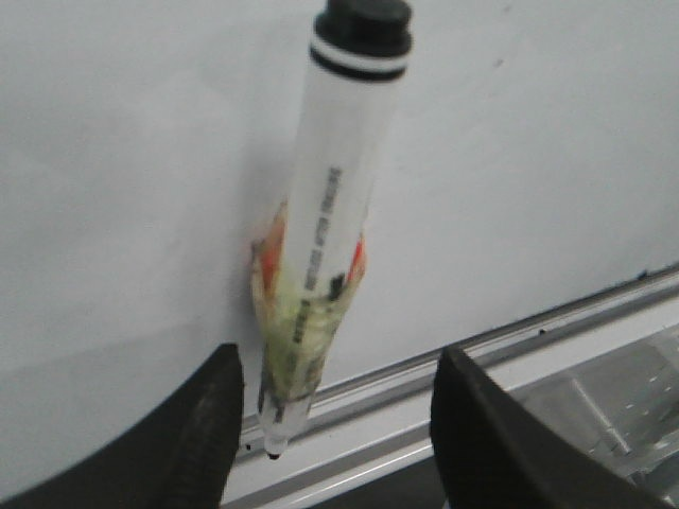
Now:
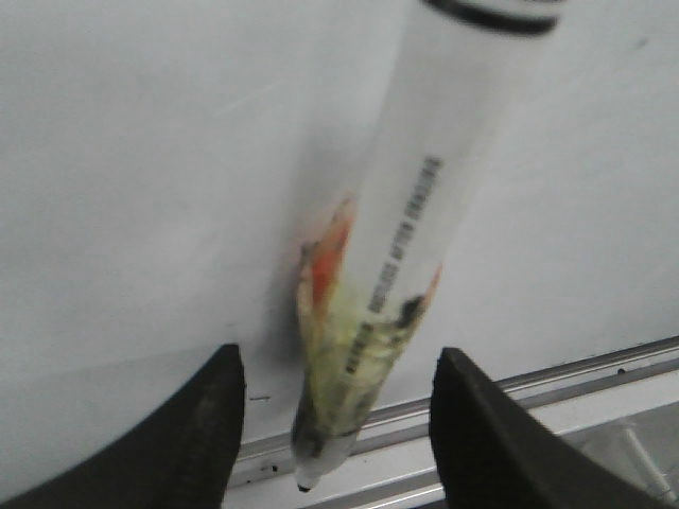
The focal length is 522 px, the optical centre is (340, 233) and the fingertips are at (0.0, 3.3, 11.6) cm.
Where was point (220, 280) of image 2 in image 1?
[186, 278]
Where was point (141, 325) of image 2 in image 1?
[122, 321]
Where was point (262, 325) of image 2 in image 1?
[226, 314]
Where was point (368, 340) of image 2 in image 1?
[308, 313]
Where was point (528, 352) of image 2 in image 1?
[458, 321]
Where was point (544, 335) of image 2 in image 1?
[468, 305]
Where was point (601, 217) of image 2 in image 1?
[494, 202]
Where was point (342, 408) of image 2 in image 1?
[294, 374]
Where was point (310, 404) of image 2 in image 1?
[270, 375]
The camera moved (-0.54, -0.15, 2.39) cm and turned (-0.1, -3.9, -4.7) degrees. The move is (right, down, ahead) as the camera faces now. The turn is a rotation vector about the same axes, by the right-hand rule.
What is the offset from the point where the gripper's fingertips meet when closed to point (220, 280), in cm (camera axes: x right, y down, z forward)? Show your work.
Same point in image 1: (186, 278)
Lens distortion: small
With the camera's turn undone = (186, 278) rotated by (0.1, 3.9, 4.7) degrees = (221, 265)
Disparity in y = 265 - 280 = -15 px
Pixels from centre = 265 - 233 = 32 px
Depth = (focal length * move down - pixels from centre * move ahead) / disparity = (522 * (-0.15) - 32 * 2.39) / (-15) = (-78.3 - 76.48) / (-15) = -154.78 / (-15) = 10.3 cm
Right of the camera = (x - centre x) * depth / focal length = (220 - 340) * 10.3 / 522 = -2.4 cm
Down from the camera = (y - centre y) * depth / focal length = (280 - 233) * 10.3 / 522 = 0.9 cm
From the fingertips = (right, down, depth) - fingertips = (-2.4, 0.9, 10.3) - (0.0, 3.3, 11.6) = (-2.4, -2.4, -1.3) cm
Between the fingers? no
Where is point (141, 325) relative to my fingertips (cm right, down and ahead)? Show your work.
Same point in image 1: (122, 321)
Lens distortion: small
With the camera's turn undone = (122, 321) rotated by (0.1, 3.9, 4.7) degrees = (156, 302)
Disparity in y = 302 - 325 = -23 px
Pixels from centre = 302 - 233 = 69 px
Depth = (focal length * move down - pixels from centre * move ahead) / disparity = (522 * (-0.15) - 69 * 2.39) / (-23) = (-78.3 - 164.91) / (-23) = -243.21 / (-23) = 10.6 cm
Right of the camera = (x - centre x) * depth / focal length = (141 - 340) * 10.6 / 522 = -4.0 cm
Down from the camera = (y - centre y) * depth / focal length = (325 - 233) * 10.6 / 522 = 1.9 cm
From the fingertips = (right, down, depth) - fingertips = (-4.0, 1.9, 10.6) - (0.0, 3.3, 11.6) = (-4.0, -1.4, -1.0) cm
Between the fingers? maybe
